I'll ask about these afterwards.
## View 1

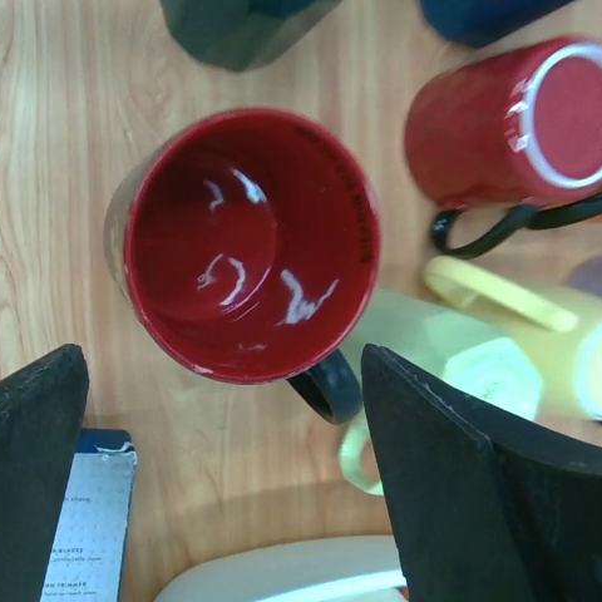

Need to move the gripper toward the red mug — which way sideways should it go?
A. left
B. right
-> B
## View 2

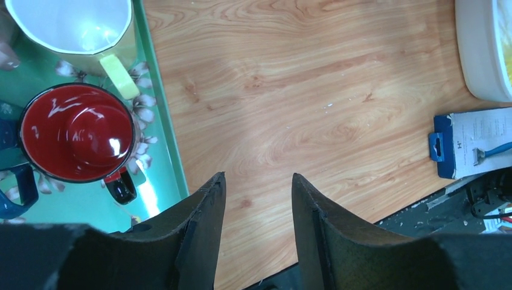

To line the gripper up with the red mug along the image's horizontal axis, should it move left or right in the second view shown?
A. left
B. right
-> A
